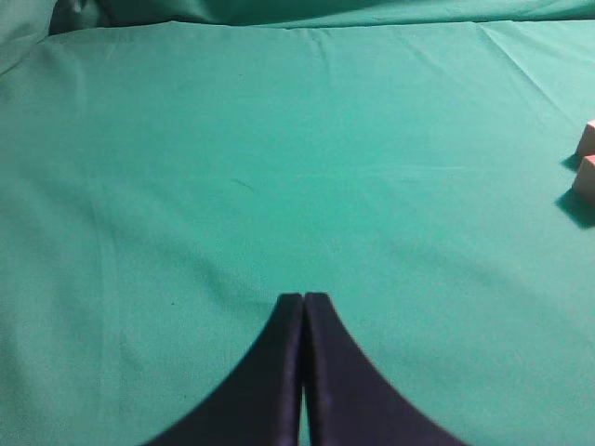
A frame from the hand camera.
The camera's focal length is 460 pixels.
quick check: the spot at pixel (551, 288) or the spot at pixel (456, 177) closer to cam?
the spot at pixel (551, 288)

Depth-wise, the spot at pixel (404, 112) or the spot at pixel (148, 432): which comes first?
the spot at pixel (148, 432)

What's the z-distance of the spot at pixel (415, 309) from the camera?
26.1 cm

